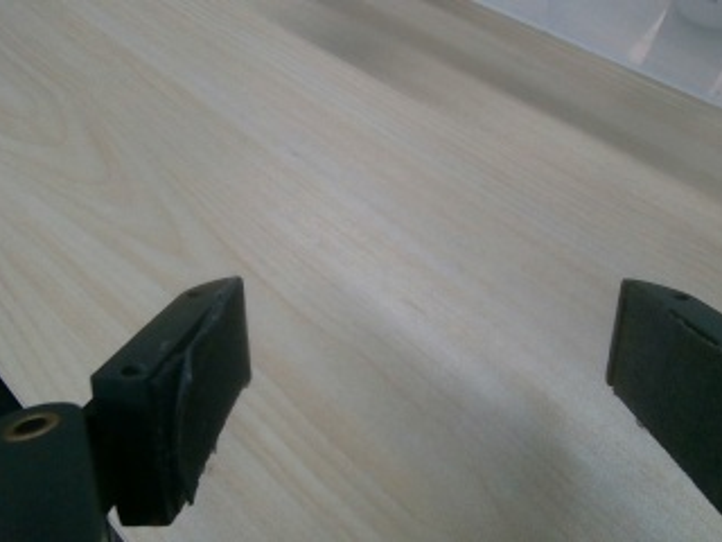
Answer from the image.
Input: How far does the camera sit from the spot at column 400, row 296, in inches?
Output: 5.7in.
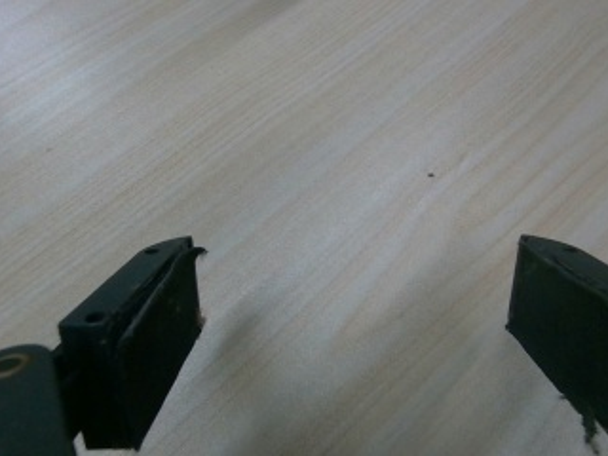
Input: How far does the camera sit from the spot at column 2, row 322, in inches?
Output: 4.9in.
